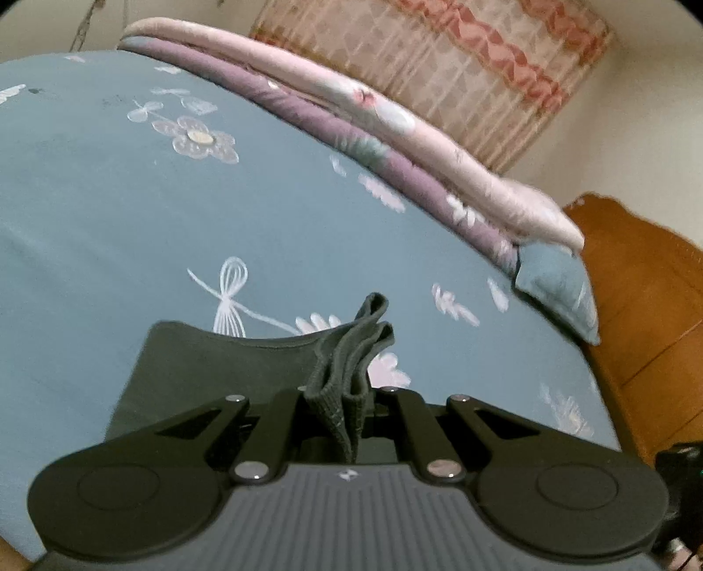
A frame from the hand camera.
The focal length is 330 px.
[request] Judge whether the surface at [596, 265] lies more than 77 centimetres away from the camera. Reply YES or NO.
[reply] YES
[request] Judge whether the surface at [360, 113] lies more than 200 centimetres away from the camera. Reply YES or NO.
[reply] NO
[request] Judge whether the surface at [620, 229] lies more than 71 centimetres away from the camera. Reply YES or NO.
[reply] YES
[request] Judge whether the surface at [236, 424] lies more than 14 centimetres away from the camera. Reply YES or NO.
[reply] NO
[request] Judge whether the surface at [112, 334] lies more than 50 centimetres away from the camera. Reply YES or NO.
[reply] NO
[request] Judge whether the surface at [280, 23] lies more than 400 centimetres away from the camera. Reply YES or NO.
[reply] NO
